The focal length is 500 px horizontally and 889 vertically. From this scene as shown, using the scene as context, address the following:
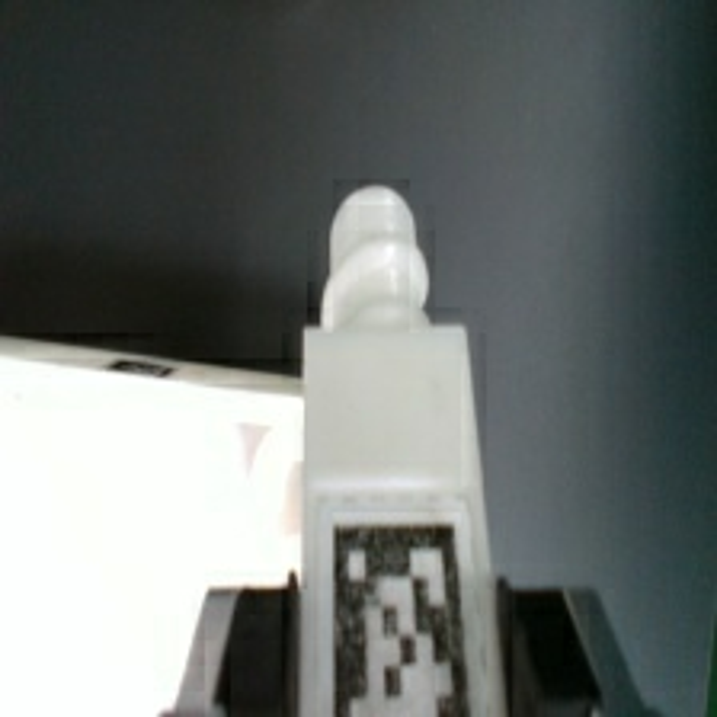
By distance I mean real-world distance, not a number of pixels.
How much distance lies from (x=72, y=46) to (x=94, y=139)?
21mm

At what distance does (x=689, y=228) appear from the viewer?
222 millimetres

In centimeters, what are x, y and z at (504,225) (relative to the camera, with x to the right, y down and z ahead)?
(5.9, -3.0, 21.3)

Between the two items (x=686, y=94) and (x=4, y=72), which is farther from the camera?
(x=686, y=94)

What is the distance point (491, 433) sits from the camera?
216 mm

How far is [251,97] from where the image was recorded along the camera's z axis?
0.198 m

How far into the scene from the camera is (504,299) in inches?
8.43

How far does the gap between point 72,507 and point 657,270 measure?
0.249 m

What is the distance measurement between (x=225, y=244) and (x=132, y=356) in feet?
0.139

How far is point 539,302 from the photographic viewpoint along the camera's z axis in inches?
8.50

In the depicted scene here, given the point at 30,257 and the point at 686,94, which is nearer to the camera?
the point at 30,257

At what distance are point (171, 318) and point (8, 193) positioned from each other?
64 mm

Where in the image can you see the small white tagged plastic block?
(388,433)

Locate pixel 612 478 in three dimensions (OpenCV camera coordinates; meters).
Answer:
(0.110, 0.031, 0.224)

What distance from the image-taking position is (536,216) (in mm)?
214

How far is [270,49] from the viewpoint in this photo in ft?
0.651

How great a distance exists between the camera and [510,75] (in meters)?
0.210

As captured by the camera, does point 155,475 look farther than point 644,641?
No
